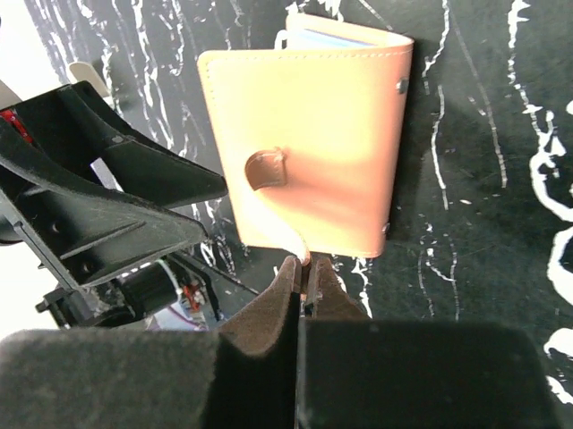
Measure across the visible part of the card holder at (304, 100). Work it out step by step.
Actual size ≈ 8.4 cm
Edge pixels: (212, 125), (398, 151)
Apparent size = √((398 - 212)² + (151 - 125)²) = 188 px
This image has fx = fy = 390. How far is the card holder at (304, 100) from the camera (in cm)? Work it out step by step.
Distance from the camera = focal length · actual size / apparent size = 390 · 8.4 / 188 = 17.4 cm
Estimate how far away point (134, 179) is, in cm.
27.4
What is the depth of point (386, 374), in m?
0.031
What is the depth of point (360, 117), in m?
0.159
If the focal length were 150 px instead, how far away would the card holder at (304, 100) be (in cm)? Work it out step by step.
Distance from the camera = focal length · actual size / apparent size = 150 · 8.4 / 188 = 6.7 cm
